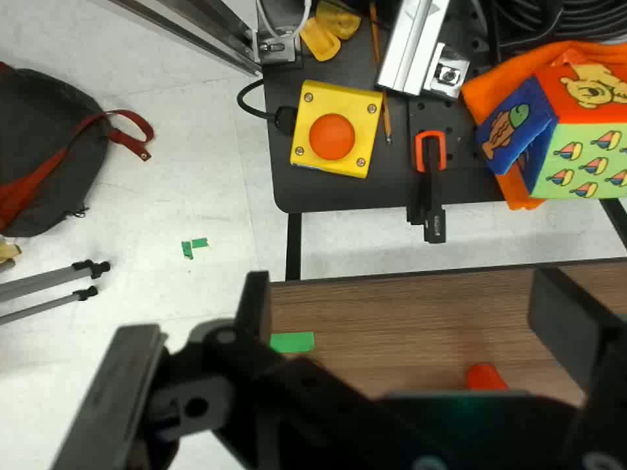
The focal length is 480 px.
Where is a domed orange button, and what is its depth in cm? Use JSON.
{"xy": [331, 135], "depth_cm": 40.1}
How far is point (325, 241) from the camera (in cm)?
126.3
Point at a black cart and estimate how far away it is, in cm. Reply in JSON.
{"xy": [342, 193], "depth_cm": 50.9}
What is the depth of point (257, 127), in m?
1.218
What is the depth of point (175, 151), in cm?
125.4
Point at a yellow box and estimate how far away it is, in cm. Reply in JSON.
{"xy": [351, 101], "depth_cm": 42.1}
